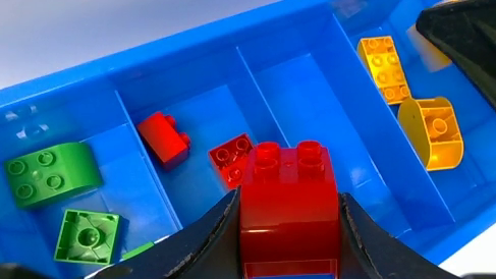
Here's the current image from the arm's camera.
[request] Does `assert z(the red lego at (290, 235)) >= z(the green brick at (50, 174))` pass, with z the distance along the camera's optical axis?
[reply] No
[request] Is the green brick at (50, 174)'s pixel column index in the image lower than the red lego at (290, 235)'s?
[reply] Yes
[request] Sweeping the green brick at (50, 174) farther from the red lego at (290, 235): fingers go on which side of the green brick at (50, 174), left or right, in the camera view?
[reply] Right
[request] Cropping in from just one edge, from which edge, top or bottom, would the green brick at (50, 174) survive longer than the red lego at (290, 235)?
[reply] Bottom
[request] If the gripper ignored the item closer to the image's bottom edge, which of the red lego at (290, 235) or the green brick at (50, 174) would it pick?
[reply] The green brick
